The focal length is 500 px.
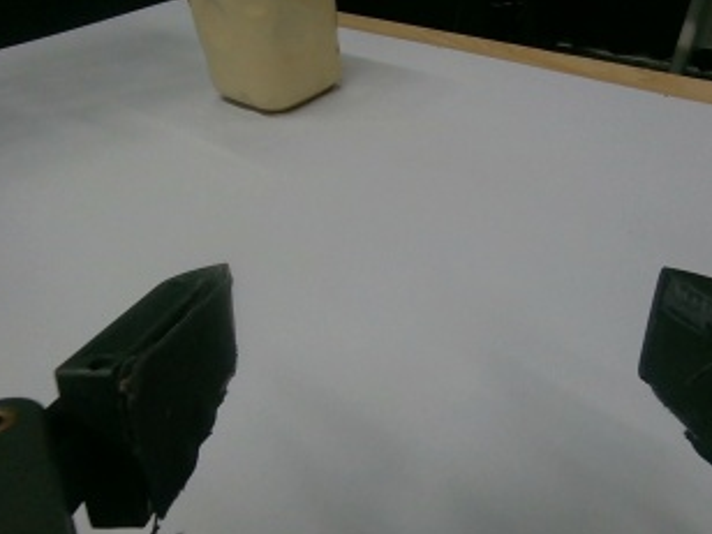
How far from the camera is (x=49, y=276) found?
25.6 centimetres

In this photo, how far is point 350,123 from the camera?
1.160ft

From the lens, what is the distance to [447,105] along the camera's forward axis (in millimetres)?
362

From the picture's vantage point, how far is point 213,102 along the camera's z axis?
401mm

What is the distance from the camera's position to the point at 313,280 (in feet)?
0.770

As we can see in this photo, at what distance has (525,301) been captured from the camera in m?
0.211

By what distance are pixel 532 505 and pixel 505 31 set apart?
184.1 cm

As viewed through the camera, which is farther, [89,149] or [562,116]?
[89,149]

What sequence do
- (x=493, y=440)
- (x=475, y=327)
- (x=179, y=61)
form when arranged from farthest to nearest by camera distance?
(x=179, y=61)
(x=475, y=327)
(x=493, y=440)

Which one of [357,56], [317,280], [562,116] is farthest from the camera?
[357,56]

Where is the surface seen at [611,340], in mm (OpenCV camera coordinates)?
(101, 29, 192)

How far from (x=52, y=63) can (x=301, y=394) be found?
19.17 inches

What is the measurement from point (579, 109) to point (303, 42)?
198 mm

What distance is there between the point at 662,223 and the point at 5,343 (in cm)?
30.8

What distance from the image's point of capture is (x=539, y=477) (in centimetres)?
15.5

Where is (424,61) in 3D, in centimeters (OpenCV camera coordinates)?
(5.9, -17.7, 43.0)

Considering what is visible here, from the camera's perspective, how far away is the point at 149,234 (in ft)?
0.901

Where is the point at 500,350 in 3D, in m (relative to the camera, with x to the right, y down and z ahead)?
(0.057, 0.033, 0.194)

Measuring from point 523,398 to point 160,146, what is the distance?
11.43 inches

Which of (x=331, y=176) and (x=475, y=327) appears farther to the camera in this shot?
(x=331, y=176)

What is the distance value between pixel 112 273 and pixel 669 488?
0.248m

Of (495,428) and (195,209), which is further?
(195,209)

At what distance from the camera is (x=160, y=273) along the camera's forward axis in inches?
9.78
